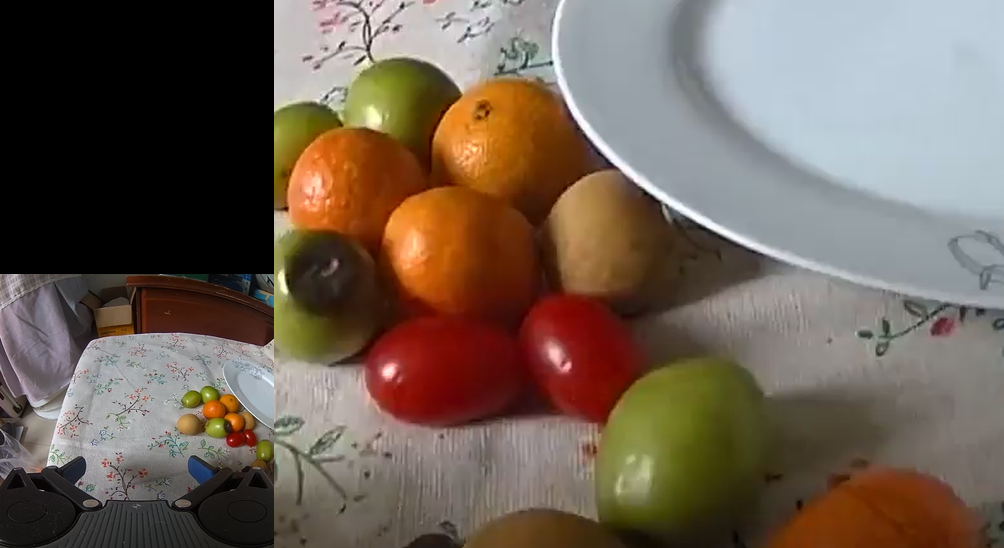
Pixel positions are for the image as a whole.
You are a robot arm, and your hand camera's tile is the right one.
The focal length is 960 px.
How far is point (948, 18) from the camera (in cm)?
26.4
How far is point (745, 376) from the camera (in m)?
0.162
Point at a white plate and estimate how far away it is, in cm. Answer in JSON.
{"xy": [615, 62], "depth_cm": 22.9}
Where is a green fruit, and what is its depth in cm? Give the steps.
Pixel: (682, 437)
Edge pixels: (651, 541), (717, 357)
Span in pixels = sqrt((717 - 651)^2 + (541 - 357)^2) = 195 px
Actual span ≈ 3.2 cm
Distance = focal length * actual span / span in pixels = 960 * 3.2 / 195 = 15.8 cm
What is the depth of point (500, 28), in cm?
26.6
